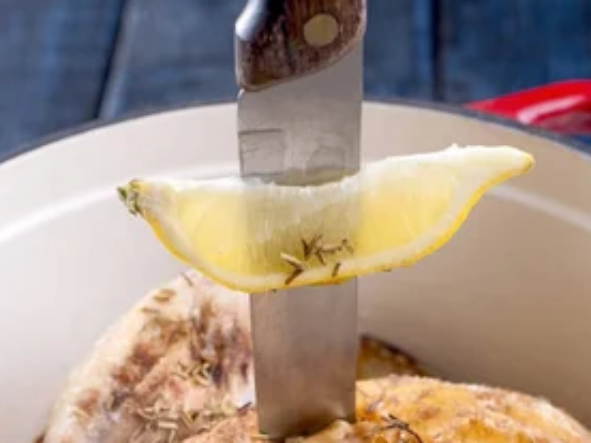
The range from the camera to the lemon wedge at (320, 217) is 21 in.
